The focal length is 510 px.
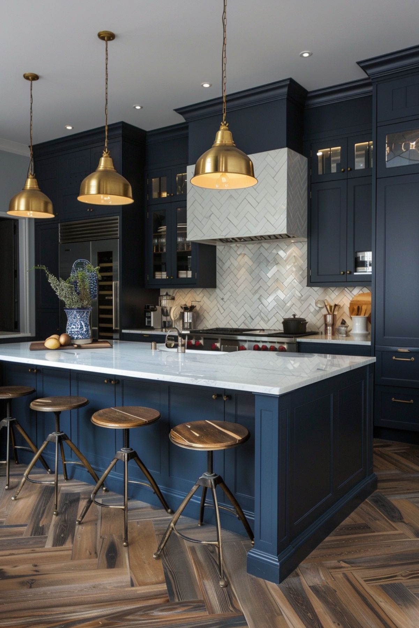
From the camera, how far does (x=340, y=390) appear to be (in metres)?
2.80

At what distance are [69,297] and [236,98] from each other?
100 inches

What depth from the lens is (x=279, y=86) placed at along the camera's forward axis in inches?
178

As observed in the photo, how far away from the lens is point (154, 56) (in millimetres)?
4020

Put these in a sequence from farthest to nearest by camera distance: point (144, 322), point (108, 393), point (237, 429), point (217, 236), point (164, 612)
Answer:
point (144, 322)
point (217, 236)
point (108, 393)
point (237, 429)
point (164, 612)

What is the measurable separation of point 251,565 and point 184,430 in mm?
672

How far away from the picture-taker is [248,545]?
256 centimetres

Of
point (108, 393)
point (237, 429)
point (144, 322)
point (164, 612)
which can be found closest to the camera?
point (164, 612)

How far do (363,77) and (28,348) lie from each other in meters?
3.64

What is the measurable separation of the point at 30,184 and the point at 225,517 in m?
2.77

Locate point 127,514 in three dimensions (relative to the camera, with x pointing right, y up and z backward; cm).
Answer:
(-45, -112, -281)

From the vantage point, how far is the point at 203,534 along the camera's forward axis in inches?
105

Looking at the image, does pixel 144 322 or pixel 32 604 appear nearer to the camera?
pixel 32 604

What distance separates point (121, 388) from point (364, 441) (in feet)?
5.15

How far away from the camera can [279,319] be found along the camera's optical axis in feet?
17.7

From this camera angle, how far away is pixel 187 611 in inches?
80.2

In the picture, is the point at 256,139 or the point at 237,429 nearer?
the point at 237,429

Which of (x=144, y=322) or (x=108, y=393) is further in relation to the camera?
(x=144, y=322)

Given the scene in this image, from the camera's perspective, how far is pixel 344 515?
2.86 m

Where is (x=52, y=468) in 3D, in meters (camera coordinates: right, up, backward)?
(-1.14, -1.13, -3.69)

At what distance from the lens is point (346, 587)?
2199 mm

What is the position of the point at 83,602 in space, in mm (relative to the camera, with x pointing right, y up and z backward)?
(-523, -1199, -2102)

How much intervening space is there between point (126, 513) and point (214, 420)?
0.64 m
